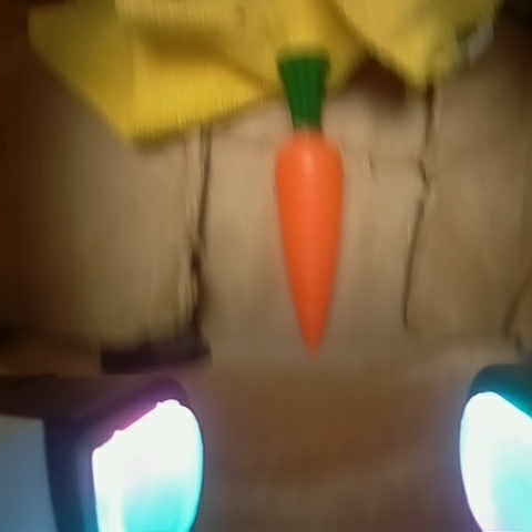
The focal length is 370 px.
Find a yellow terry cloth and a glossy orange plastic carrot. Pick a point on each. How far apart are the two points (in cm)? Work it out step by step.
Yellow terry cloth: at (172, 78), depth ≈ 14.8 cm
Glossy orange plastic carrot: at (309, 227), depth ≈ 15.6 cm
Gap across the image ≈ 8.4 cm
Depth gap = 15.6 - 14.8 = 0.8 cm
Distance = √(gap across the image² + depth gap²) = √(8.4² + 0.8²) = 8.4 cm
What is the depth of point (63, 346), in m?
0.163
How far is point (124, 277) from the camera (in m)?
0.164
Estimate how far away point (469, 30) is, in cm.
11.7
